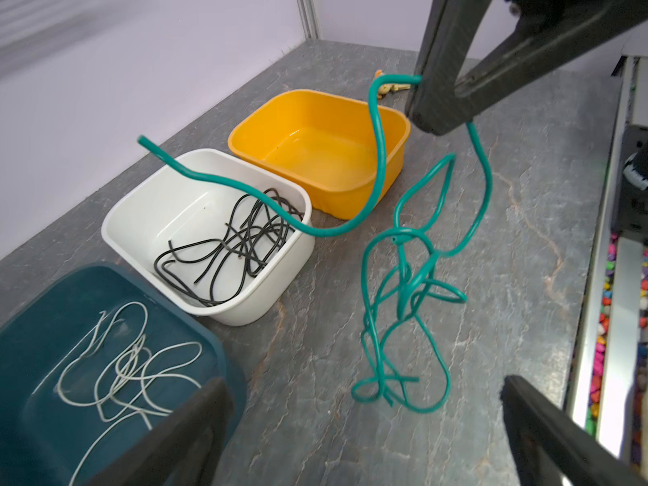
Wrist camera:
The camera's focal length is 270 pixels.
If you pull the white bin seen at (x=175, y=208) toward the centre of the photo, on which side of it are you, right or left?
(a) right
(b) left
a
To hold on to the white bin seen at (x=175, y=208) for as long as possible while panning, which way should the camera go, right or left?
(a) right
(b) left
b
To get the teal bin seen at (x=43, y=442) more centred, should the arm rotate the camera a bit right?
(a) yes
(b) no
b
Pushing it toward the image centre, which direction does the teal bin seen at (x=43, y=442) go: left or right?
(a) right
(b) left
a
